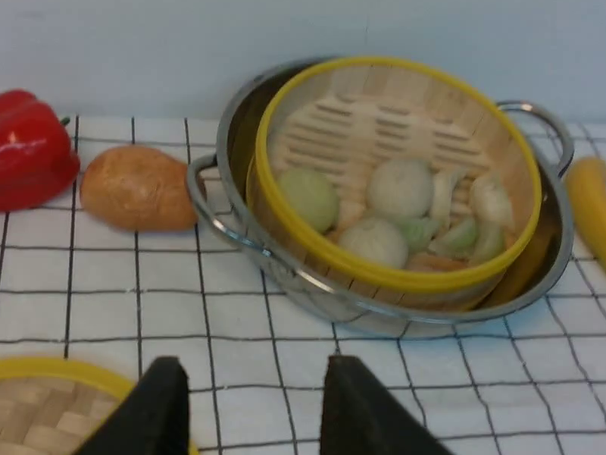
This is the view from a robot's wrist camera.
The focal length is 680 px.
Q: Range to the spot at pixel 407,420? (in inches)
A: 3.7 inches.
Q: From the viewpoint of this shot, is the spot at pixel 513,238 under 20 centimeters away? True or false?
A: False.
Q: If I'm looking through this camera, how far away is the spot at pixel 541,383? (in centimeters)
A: 49.9 centimeters.
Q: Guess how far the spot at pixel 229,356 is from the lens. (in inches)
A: 17.6 inches.
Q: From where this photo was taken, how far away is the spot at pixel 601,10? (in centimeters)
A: 63.9 centimeters.
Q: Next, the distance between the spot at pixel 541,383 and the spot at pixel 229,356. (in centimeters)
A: 22.3 centimeters.
